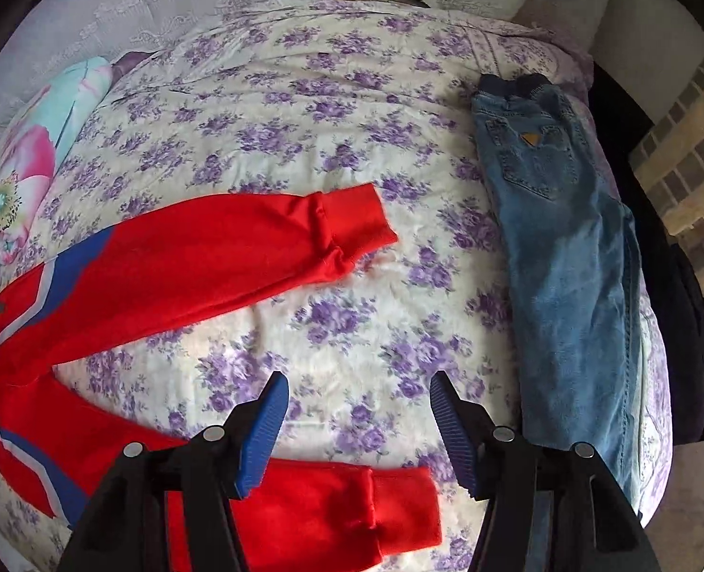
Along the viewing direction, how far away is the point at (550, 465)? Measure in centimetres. about 5.6 cm
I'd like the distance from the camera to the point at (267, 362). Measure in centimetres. about 23.0 cm
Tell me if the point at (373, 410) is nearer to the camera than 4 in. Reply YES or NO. NO
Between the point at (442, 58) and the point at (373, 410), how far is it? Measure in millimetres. about 482 mm
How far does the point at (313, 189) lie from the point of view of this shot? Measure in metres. about 0.293 m
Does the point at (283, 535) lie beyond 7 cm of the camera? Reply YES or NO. YES
